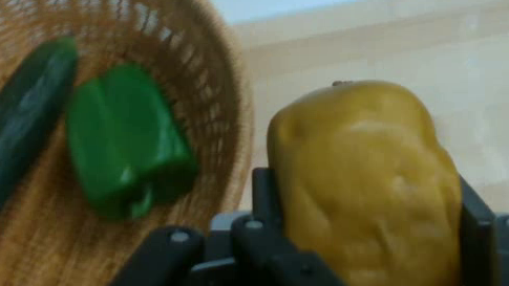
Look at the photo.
the yellow pepper seen at <367, 185> camera depth = 147mm
less depth (the green bell pepper seen at <126, 140> vs the cutting board) = the green bell pepper
the green bell pepper seen at <126, 140> width (real) = 60mm
